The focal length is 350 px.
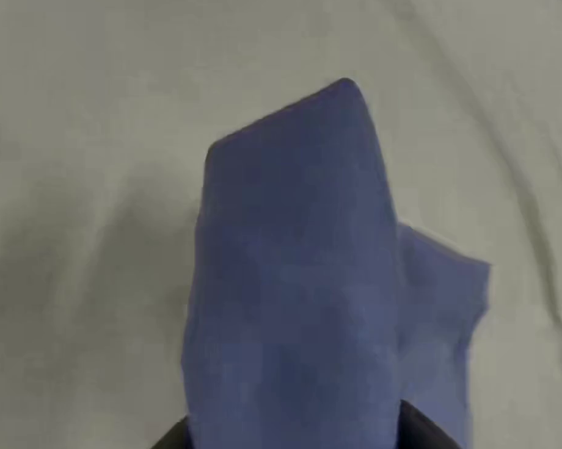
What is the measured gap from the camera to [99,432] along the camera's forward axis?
14.4 cm

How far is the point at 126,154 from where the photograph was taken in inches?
7.51

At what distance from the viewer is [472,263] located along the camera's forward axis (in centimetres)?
23.5

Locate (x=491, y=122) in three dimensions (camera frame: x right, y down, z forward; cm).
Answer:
(20.0, -9.9, 28.4)

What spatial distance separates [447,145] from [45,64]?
1.022 ft

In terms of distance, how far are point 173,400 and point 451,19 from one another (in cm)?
44.1

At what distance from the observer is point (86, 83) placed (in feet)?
0.644

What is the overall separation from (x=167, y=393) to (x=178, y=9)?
10.40 inches

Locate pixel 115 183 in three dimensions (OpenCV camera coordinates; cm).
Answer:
(-9.5, -2.3, 18.4)

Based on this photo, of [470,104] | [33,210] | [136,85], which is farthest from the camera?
[470,104]

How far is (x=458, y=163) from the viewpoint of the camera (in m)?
0.257

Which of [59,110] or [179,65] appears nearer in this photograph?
[59,110]

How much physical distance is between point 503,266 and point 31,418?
0.338 metres

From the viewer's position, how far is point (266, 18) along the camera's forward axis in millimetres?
249

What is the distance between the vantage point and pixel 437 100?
270 mm

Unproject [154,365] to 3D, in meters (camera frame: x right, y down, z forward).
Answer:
(-0.066, 0.073, 0.163)

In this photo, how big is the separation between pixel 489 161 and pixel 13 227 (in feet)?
1.169

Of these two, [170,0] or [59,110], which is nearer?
[59,110]

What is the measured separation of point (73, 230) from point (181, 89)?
0.112 metres

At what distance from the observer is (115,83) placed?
0.660 feet

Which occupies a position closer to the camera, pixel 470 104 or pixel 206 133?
pixel 206 133

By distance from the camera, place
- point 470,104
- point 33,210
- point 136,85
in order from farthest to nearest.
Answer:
point 470,104 > point 136,85 > point 33,210

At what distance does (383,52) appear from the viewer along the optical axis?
0.884 ft
